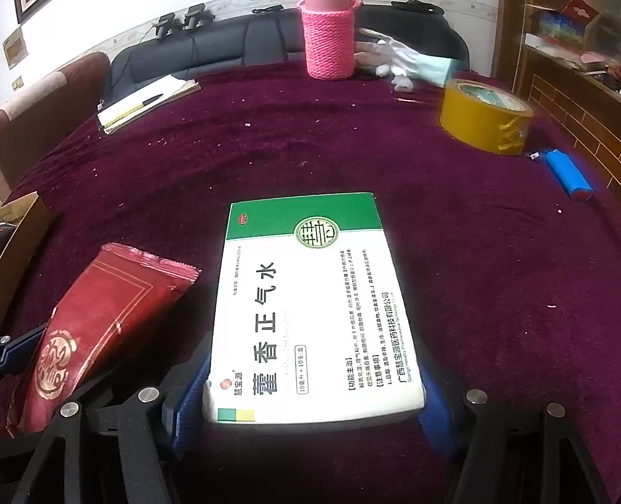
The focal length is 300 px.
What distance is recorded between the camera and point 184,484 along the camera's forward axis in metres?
0.096

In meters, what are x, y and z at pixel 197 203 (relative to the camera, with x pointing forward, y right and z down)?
(0.224, -0.091, -0.039)

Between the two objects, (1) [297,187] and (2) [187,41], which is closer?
(1) [297,187]

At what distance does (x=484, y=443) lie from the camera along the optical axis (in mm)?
51

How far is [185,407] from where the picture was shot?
0.230 feet

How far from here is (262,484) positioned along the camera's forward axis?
98mm

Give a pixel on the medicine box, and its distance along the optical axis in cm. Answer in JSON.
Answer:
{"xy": [315, 305], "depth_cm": 10.2}

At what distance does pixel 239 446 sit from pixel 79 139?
57.3 centimetres

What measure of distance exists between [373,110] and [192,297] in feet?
0.956

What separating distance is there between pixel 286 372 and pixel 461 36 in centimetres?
181.2

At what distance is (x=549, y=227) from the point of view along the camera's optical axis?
0.185 metres

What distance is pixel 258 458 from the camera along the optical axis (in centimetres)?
10.6

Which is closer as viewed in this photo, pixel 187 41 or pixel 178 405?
pixel 178 405

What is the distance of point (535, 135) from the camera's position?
0.273m

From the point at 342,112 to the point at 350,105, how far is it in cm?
2.5

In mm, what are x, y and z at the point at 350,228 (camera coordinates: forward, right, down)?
(124, 17, -10)

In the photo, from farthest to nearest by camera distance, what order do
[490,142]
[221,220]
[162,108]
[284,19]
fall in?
[284,19] → [162,108] → [490,142] → [221,220]

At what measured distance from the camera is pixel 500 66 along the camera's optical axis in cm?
106.3
